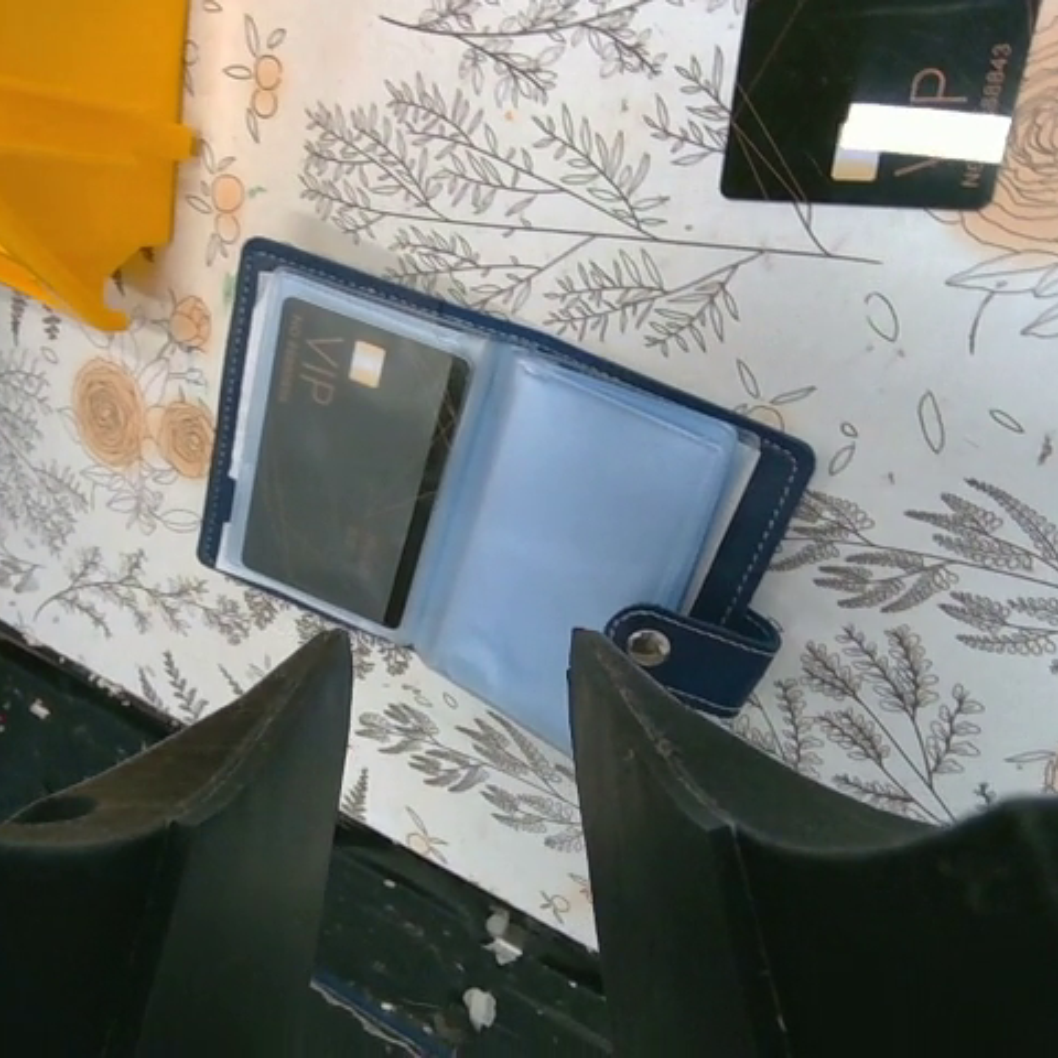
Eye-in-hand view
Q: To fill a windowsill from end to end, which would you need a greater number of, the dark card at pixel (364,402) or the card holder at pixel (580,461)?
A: the dark card
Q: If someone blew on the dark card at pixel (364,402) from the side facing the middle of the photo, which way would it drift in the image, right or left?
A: left
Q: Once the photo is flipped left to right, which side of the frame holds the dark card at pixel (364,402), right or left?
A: right
